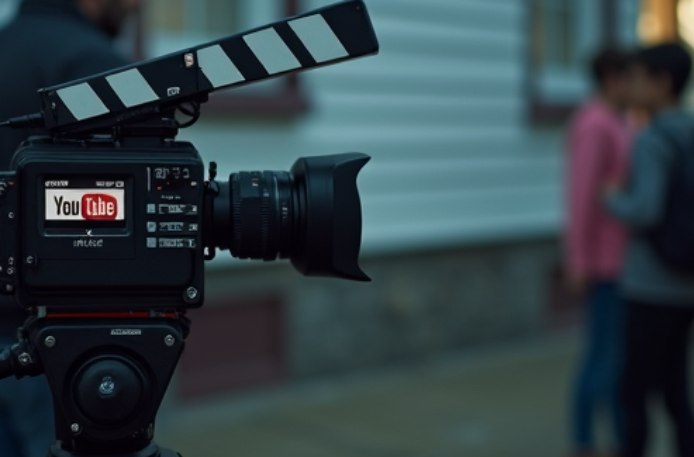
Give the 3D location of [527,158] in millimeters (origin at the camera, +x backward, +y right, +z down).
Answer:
(-8443, 1389, -542)

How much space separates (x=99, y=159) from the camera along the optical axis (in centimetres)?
181

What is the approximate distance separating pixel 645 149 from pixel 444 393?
3.01 metres

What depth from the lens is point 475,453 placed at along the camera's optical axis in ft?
18.4

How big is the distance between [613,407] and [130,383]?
353 centimetres

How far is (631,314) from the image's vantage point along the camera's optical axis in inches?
167

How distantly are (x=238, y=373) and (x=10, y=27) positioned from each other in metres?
3.96

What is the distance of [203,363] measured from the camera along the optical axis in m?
6.32

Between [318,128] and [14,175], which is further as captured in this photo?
[318,128]

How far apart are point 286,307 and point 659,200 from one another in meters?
3.08

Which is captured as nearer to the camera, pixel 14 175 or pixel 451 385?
pixel 14 175

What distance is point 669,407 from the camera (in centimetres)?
423

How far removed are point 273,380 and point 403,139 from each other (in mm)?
1867

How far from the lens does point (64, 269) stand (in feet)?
5.91

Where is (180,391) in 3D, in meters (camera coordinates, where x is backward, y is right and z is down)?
(-6.16, -0.93, 0.91)

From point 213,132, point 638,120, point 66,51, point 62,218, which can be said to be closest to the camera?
point 62,218

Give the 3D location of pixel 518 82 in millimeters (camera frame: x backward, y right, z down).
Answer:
(-8342, 1310, -1117)

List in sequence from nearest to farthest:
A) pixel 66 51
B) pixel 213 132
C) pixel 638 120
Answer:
1. pixel 66 51
2. pixel 213 132
3. pixel 638 120

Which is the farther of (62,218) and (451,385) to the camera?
(451,385)

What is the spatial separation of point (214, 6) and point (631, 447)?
11.9ft

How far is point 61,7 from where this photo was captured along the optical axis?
9.29ft

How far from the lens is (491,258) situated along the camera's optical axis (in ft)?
26.9

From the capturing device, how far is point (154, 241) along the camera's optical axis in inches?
71.5
